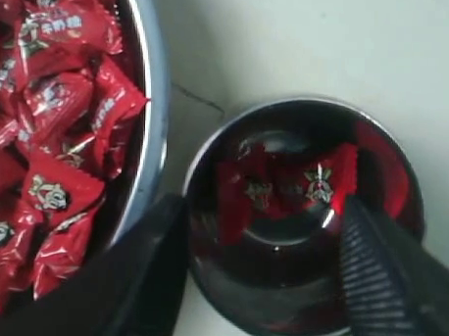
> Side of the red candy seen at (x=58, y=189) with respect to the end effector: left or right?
left
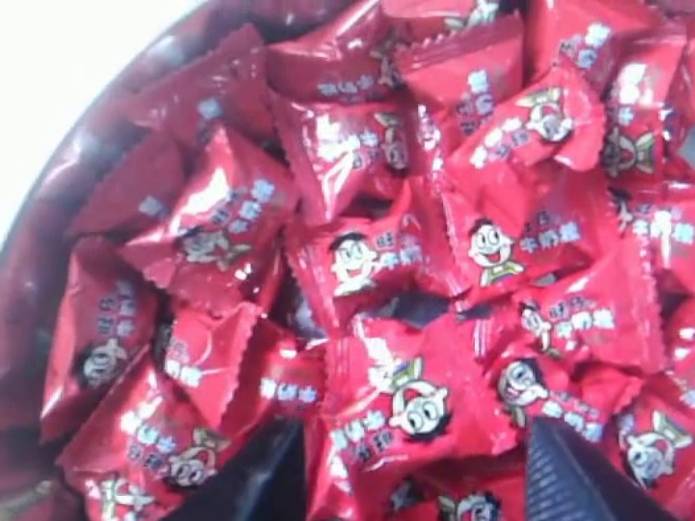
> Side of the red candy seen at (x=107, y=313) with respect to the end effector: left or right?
left
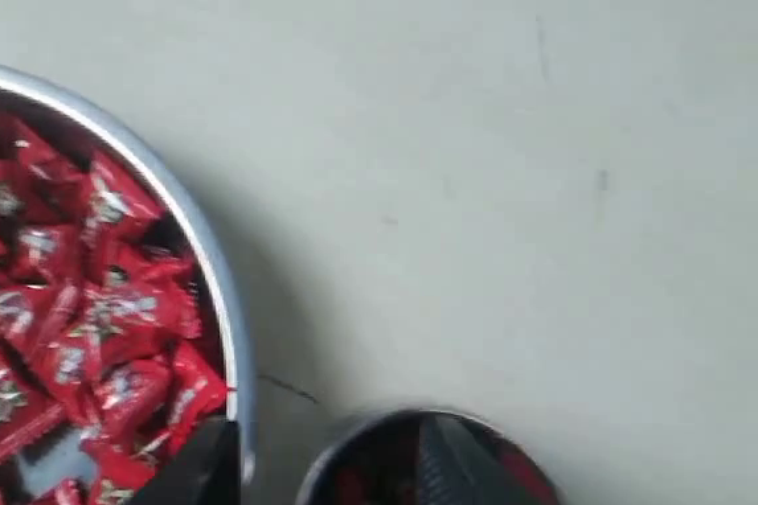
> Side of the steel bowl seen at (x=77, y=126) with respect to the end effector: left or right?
left
